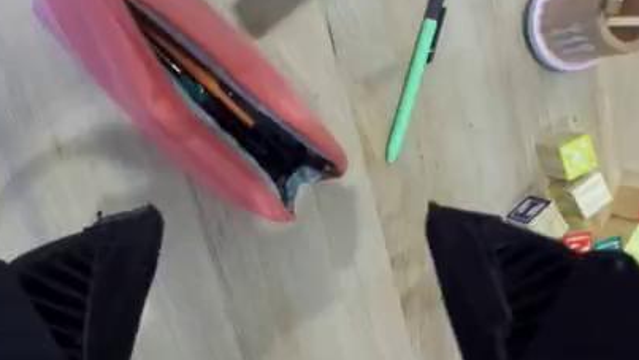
(1) Depth estimate for the surface at (x=235, y=359), please. A rough figure will do.
Solution: 45 centimeters
(2) What's the z-distance of the bag at (x=192, y=81) from the camera? A rough figure will do.
Solution: 34 centimeters
(3) is the surface at (x=392, y=348) further away than 80 centimeters from cam
Solution: nope
(4) Let me know the depth of the surface at (x=381, y=273). A rough figure will do.
Solution: 48 centimeters
(5) Which one is less deep in the scene, the surface at (x=151, y=148) or the surface at (x=463, y=181)?
Solution: the surface at (x=151, y=148)
(6) From the camera's point of view, which is nearer: the surface at (x=570, y=225) or the surface at (x=319, y=76)?
Solution: the surface at (x=319, y=76)
(7) Taking depth into account, what's the distance between the bag at (x=192, y=81) and the surface at (x=151, y=148)? A rough figure will do.
Solution: 9 centimeters
